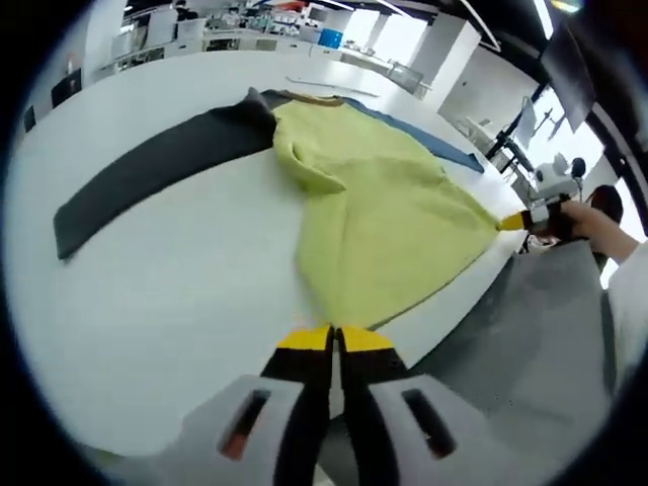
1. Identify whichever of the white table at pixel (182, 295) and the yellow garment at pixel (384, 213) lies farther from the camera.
The yellow garment.
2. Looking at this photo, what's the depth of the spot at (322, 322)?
Approx. 13.9 cm.
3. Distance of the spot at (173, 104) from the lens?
Approx. 23.9 cm.
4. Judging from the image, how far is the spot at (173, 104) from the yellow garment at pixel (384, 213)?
Approx. 39.2 cm.
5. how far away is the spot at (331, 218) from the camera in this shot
Approx. 18.7 cm.
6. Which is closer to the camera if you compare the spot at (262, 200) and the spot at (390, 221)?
The spot at (262, 200).
